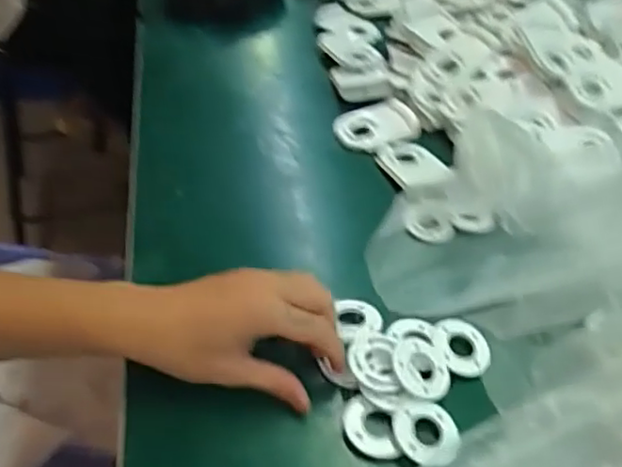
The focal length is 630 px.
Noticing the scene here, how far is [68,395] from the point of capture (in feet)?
3.79

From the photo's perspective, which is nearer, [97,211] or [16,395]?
[16,395]

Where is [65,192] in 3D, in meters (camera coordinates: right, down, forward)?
(-0.709, -0.118, 1.858)

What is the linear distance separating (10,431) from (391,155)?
2.445ft

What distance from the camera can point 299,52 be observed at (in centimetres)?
79.5

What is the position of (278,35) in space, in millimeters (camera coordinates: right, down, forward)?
(-43, -260, 831)

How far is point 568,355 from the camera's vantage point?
15.94 inches

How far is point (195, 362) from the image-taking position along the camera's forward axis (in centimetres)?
39.3

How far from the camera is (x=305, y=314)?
1.318 feet

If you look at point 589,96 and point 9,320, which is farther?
point 589,96

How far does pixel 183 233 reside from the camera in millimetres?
522

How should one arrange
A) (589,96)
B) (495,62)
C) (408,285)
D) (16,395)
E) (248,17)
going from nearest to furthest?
(408,285) < (589,96) < (495,62) < (248,17) < (16,395)

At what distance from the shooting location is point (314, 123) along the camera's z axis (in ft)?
2.20

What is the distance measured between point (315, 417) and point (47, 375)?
88.0 centimetres

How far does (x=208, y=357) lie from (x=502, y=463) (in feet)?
0.62

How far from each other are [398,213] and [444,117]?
0.17 metres

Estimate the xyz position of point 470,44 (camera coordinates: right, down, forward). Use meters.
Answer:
(0.185, -0.220, 0.729)

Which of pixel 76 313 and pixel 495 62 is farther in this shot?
pixel 495 62

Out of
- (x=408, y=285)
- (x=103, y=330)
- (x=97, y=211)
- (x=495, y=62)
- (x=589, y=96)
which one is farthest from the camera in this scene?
(x=97, y=211)

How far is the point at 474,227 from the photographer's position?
1.849 feet

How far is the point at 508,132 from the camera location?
19.24 inches

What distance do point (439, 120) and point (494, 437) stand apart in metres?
0.38

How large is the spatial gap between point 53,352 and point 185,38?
521 millimetres
